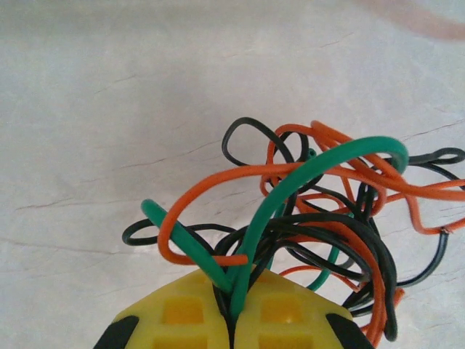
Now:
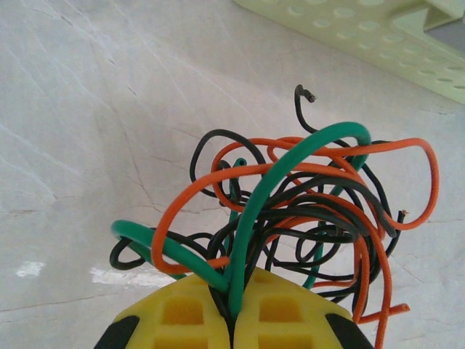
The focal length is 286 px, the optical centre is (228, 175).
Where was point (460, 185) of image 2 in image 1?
[406, 79]
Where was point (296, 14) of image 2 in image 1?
out of view
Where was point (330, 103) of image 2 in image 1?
[92, 35]
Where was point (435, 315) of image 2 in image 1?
[417, 268]
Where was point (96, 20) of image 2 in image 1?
out of view
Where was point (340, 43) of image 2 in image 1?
out of view
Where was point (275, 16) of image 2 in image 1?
out of view
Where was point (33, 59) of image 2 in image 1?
out of view
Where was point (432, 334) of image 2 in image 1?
[419, 291]
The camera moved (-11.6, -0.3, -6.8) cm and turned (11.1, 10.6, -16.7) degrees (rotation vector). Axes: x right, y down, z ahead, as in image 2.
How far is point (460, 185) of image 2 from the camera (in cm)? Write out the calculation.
Match in image 1: (406, 79)
Lens distortion: small
Corrected for the turn = (406, 79) rotated by (-11.1, -10.6, 16.7) degrees = (346, 184)
Parallax in x = 346 - 460 = -114 px
Pixels from centre = 346 - 228 = 118 px
Depth = (focal length * move right - pixels from centre * move ahead) / parallax = (286 * (-11.6) - 118 * (-6.8)) / (-114) = (-3317.6 - (-802.4)) / (-114) = -2515.2 / (-114) = 22.1 cm
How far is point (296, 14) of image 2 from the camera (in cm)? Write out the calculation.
Match in image 1: out of view, so can't triangulate
Estimated depth ~ 13.5 cm
